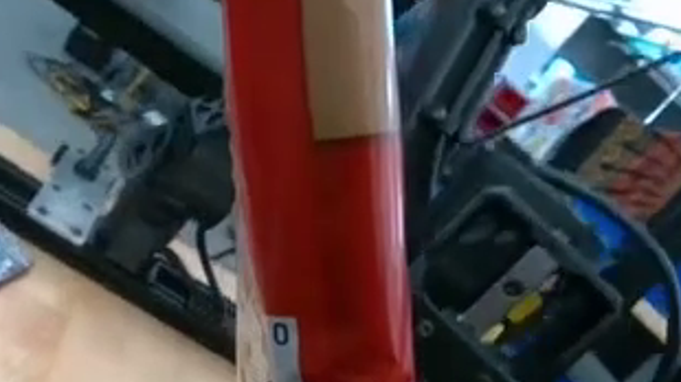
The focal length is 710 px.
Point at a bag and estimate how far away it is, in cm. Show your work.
Pixel: (319, 183)
Edge pixels: (257, 295), (410, 283)
Size in the image = √((410 − 257)² + (295 − 283)²) = 153 px
Real size ≈ 1.6 cm
Distance = focal length × real size / size in the image = 710 × 1.6 / 153 = 7.4 cm
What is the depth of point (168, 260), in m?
0.630
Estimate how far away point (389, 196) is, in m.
0.073
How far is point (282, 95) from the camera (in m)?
0.072
